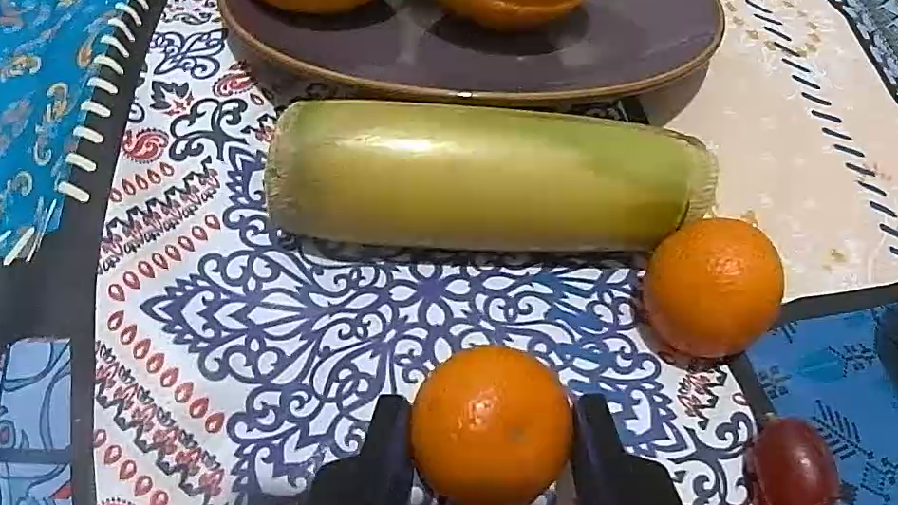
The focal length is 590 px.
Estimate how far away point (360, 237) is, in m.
0.14
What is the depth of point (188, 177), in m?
0.15
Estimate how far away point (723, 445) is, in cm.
13.3
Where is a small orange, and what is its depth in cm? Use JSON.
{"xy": [493, 425], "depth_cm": 10.3}
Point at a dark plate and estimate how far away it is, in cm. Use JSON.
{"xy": [589, 50], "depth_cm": 19.2}
